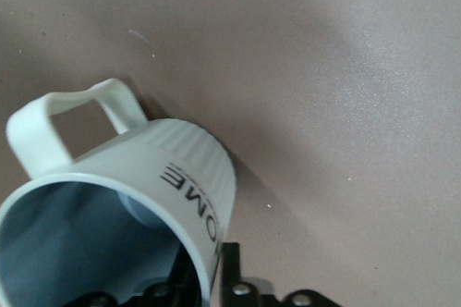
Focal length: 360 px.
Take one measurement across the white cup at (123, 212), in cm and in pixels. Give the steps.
Real size ≈ 7.9 cm
Edges: (10, 194), (225, 230)
Size in pixels = √((225 − 10)² + (230 − 194)²) = 218 px
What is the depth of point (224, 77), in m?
0.194
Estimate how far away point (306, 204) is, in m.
0.207
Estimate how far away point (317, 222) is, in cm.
20.9
